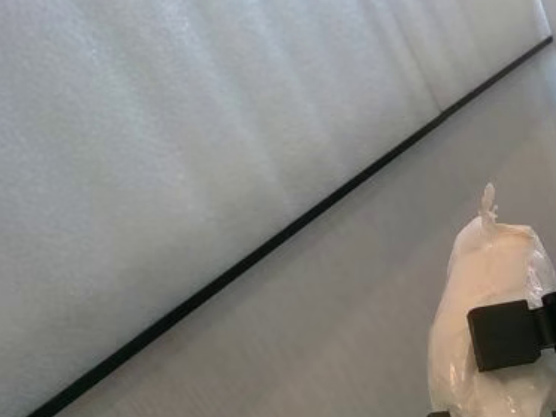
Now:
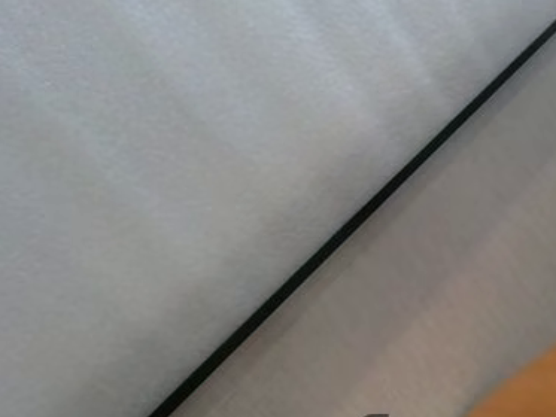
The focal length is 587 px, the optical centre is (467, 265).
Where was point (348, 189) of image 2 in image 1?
[164, 284]
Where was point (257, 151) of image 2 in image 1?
[54, 234]
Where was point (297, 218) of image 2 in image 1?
[95, 312]
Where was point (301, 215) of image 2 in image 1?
[102, 309]
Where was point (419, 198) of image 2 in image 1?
[251, 298]
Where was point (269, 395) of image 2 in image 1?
out of view
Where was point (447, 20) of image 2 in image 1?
[301, 120]
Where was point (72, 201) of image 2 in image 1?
out of view
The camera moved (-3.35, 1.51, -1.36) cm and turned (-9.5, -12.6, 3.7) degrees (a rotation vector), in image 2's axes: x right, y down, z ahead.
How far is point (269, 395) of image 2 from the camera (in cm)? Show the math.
In image 1: out of view, so can't triangulate
Estimated depth ~ 52.2 cm
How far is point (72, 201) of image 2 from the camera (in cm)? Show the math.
In image 1: out of view, so can't triangulate
Estimated depth ~ 42.3 cm
